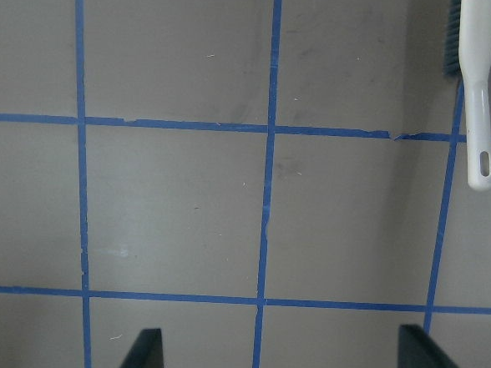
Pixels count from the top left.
Alignment to the white brush handle at (478, 7), two components please: lateral and vertical. (Unit: metres) Count right and up as positive.
=> 0.235, 0.235
Quick check: fingertips to the white brush handle at (478, 7), along the approach axis, how far? (Unit: metres)
=> 0.288
